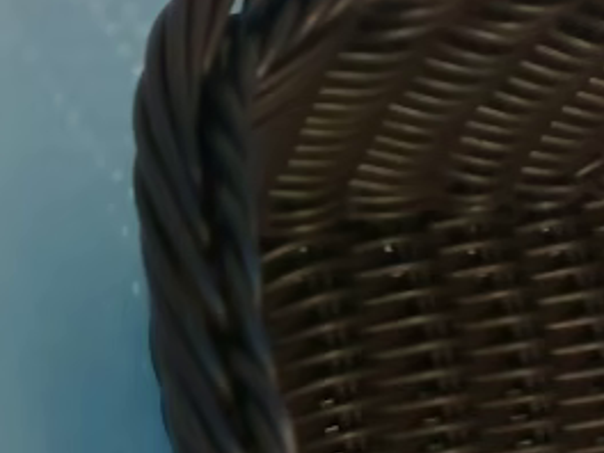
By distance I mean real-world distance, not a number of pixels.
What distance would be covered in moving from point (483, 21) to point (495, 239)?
35mm

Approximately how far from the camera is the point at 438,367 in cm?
13.5

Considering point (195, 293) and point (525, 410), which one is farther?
point (525, 410)

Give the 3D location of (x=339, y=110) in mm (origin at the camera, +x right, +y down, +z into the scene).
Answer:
(4, -11, 116)

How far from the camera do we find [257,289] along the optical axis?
95 millimetres

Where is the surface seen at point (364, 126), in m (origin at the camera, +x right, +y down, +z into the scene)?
(0.006, -0.010, 0.120)

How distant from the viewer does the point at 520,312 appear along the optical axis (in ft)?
0.454

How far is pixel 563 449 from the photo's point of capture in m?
0.139

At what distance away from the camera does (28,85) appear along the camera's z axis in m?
0.131

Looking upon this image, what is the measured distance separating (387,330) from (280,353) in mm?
13

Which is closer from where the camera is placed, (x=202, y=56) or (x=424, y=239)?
(x=202, y=56)

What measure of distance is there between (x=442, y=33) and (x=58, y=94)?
0.046 meters

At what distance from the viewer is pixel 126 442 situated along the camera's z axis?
0.131 metres

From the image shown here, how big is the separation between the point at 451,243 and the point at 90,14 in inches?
1.92

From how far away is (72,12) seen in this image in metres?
0.134

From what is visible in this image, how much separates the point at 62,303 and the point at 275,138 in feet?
0.107

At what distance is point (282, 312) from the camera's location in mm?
130

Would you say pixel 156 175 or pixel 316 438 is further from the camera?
pixel 316 438

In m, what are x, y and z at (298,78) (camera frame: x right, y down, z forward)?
(0.000, -0.013, 0.106)

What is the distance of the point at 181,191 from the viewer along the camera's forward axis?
0.094m
